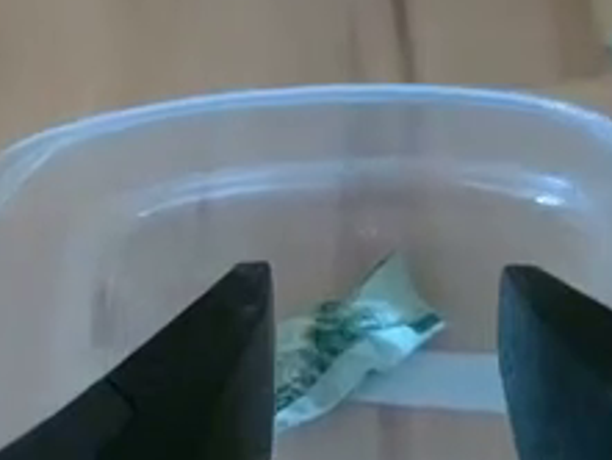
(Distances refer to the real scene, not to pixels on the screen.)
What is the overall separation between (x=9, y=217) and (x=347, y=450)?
0.351 feet

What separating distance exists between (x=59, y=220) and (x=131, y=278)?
29 millimetres

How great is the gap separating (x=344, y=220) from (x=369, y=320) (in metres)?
0.026

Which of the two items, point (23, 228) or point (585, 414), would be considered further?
point (23, 228)

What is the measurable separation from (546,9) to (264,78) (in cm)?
7.1

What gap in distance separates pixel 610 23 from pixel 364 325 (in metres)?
0.089

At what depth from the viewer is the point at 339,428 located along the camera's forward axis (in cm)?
20.3

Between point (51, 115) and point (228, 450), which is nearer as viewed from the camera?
point (228, 450)

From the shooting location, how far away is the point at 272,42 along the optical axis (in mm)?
225

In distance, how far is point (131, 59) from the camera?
236 millimetres

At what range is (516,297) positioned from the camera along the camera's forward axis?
0.321 ft

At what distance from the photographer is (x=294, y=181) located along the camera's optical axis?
0.215m

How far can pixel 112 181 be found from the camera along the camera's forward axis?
232mm

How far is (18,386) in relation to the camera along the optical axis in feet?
0.752

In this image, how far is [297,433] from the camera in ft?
0.675

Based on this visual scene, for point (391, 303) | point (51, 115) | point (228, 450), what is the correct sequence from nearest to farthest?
point (228, 450) < point (391, 303) < point (51, 115)

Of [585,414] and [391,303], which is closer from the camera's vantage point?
[585,414]

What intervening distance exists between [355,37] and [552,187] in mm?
60

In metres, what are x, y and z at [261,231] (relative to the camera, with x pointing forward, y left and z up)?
(0.214, 0.011, 0.000)

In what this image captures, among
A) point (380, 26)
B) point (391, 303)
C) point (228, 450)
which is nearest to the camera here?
point (228, 450)

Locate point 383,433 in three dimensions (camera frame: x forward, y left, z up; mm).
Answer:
(201, -17, -44)

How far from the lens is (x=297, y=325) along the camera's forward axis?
0.660 ft

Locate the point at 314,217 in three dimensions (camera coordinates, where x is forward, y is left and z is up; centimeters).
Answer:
(21.2, -0.2, 0.3)
